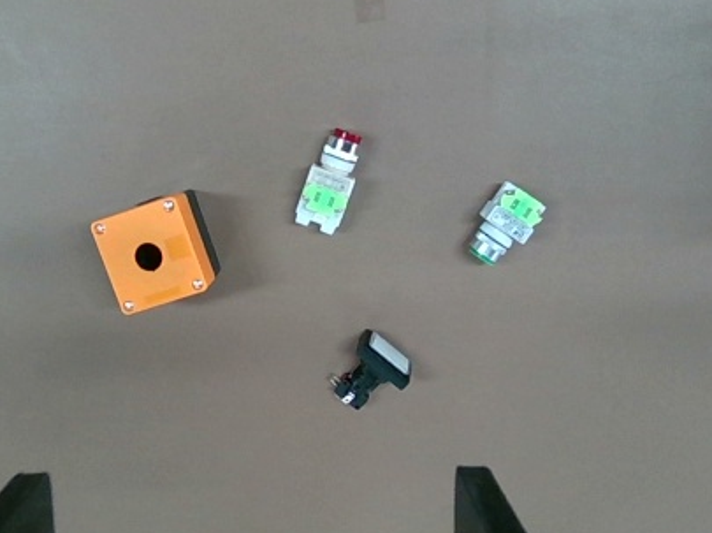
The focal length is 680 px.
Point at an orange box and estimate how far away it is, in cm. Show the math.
Location: (157, 247)
Opposite edges: (108, 271), (208, 235)
Size in pixels = sqrt((208 - 108)^2 + (271 - 235)^2) = 106 px
Actual size: about 8.3 cm
Depth = focal length * actual size / size in pixels = 680 * 8.3 / 106 = 53.2 cm
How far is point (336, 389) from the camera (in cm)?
58.3
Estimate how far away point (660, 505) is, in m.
0.594
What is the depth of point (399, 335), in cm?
58.3
